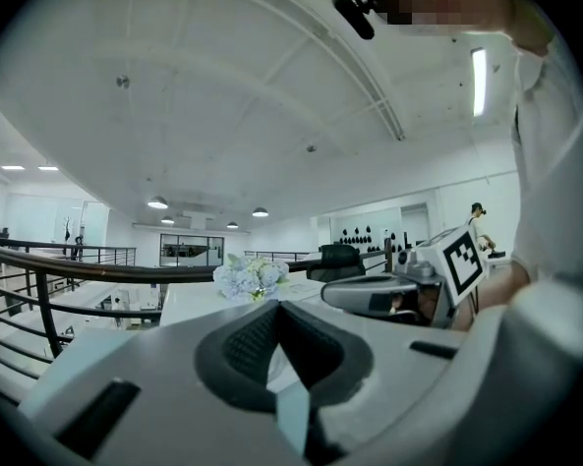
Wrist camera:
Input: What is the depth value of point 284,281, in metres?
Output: 0.332 m
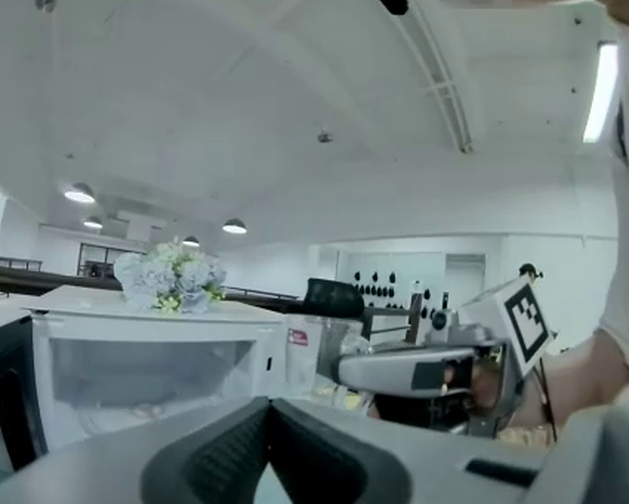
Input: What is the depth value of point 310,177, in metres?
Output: 4.717 m
